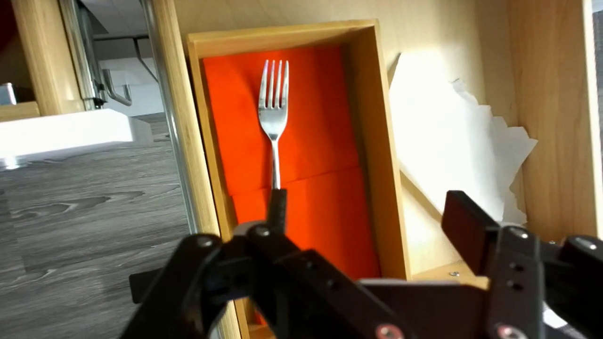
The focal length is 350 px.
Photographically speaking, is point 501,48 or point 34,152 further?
point 501,48

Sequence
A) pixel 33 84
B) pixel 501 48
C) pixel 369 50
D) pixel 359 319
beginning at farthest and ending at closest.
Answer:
pixel 501 48 → pixel 369 50 → pixel 33 84 → pixel 359 319

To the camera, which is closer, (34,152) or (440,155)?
(34,152)

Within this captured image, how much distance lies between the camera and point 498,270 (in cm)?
9.2

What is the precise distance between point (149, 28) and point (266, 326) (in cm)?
27.0

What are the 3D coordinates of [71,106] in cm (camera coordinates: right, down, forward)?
(-15.8, -4.3, 23.5)

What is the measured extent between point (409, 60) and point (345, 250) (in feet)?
0.683

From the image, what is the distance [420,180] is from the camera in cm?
36.3

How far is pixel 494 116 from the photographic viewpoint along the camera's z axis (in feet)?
1.301

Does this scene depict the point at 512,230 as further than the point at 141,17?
No

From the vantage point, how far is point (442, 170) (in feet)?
1.221

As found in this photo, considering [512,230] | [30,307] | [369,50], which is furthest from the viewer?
[30,307]

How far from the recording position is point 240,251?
116 millimetres

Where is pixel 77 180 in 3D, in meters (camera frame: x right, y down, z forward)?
(-0.608, 0.027, 0.930)

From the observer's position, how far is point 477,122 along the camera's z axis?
387 mm

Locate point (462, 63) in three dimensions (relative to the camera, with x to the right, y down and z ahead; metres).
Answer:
(0.176, -0.118, 0.381)

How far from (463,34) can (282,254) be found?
37.4 centimetres

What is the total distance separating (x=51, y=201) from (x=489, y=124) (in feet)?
3.384

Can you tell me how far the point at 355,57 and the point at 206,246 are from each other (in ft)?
0.839

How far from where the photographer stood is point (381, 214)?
333 mm

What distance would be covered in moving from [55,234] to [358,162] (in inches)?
37.01

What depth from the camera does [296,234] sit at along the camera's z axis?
332 millimetres

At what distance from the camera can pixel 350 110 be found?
1.108 feet
